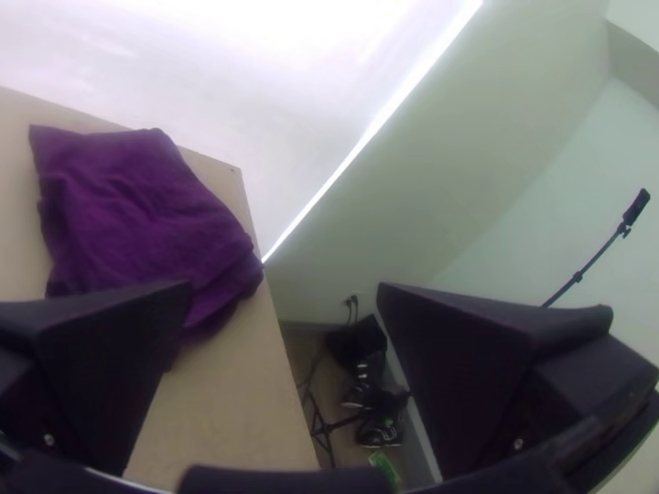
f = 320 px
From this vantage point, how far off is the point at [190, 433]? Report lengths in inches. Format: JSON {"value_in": 8.9}
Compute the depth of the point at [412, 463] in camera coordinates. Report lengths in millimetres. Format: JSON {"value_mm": 1367}
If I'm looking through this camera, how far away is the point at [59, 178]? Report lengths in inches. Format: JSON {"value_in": 8.8}
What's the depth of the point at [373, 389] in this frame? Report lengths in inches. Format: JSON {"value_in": 58.5}
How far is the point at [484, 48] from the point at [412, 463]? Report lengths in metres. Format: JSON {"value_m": 1.838}
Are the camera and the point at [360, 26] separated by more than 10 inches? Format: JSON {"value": true}
